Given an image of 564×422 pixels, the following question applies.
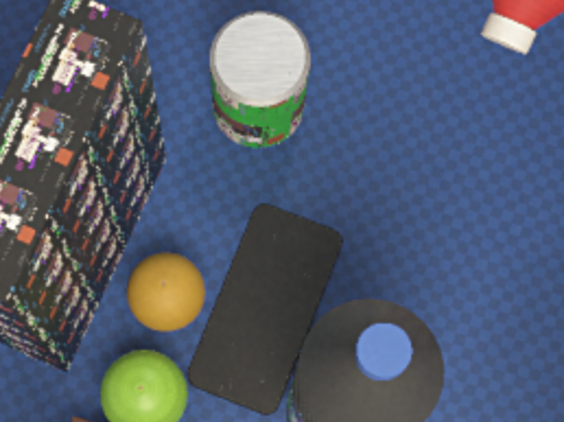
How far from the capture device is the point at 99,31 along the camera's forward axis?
838 mm

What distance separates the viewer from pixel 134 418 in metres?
1.013

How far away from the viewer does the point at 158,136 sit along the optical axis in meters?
1.046

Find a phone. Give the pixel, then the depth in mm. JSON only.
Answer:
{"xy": [265, 309], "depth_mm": 1083}

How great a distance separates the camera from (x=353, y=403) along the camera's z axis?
0.812 metres

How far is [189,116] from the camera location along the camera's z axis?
112.9cm

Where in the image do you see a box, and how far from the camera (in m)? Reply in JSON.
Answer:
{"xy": [55, 182], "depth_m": 0.813}
